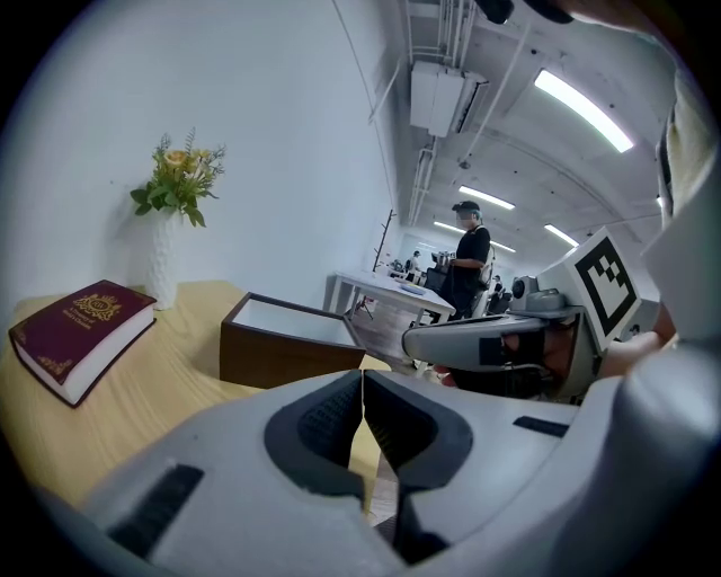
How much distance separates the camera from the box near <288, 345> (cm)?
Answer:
20 cm
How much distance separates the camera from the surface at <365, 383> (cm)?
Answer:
10 cm
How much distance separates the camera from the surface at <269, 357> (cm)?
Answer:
20 cm
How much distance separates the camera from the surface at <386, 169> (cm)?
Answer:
192 cm
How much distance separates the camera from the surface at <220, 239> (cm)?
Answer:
43 cm
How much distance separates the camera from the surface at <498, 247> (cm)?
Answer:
353 cm
